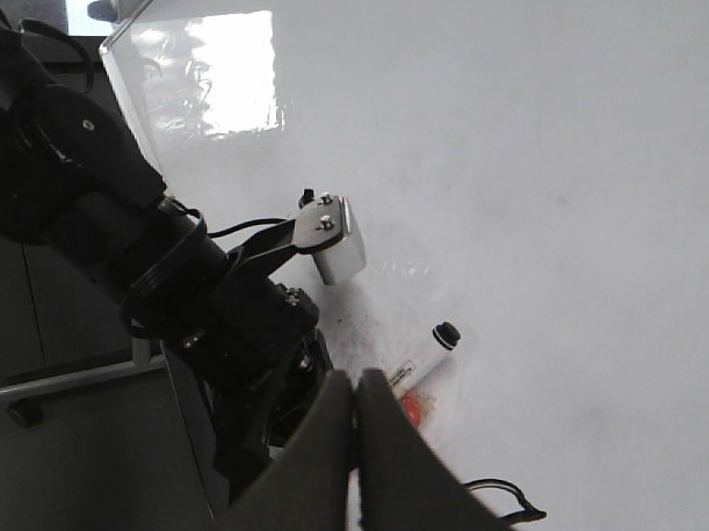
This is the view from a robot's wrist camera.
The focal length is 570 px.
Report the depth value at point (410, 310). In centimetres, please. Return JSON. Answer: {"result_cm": 37.1}
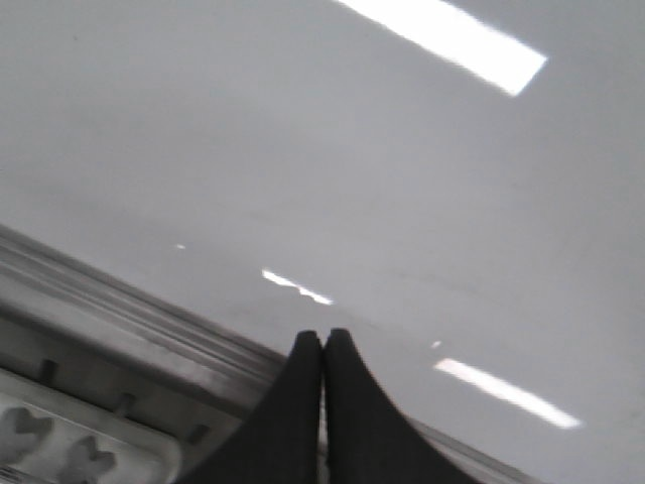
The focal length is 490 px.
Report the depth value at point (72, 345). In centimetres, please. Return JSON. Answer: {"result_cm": 13.9}
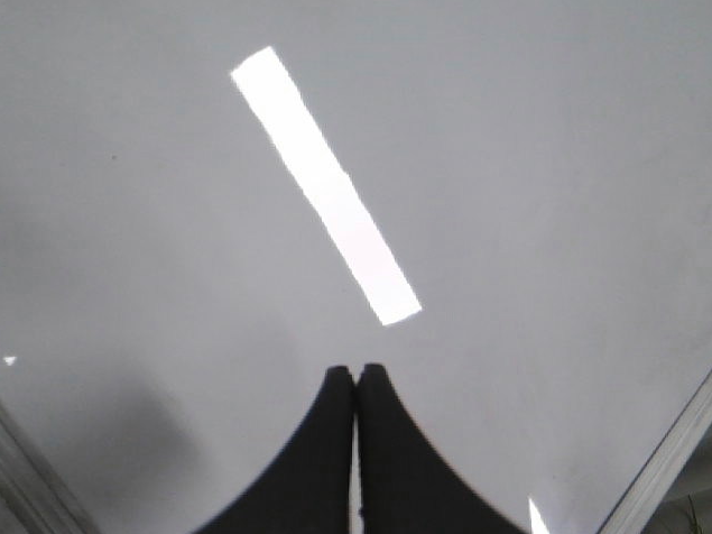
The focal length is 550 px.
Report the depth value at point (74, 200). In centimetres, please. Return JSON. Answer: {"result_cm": 15.3}
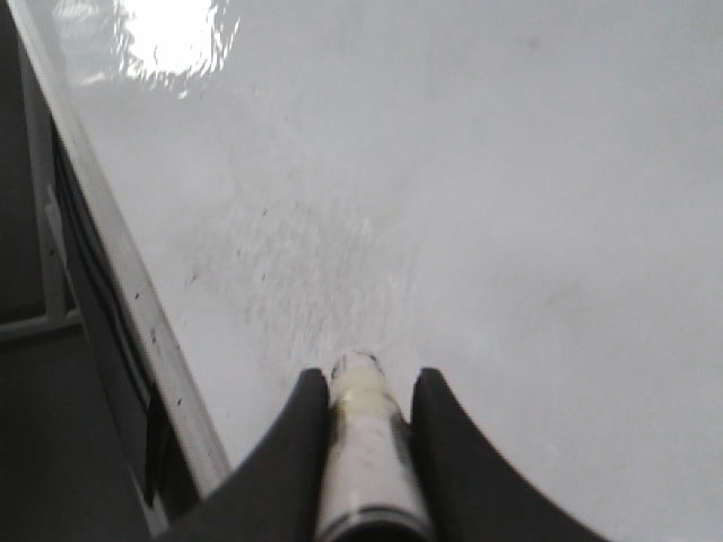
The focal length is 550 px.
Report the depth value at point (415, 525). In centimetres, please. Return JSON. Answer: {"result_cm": 6.3}
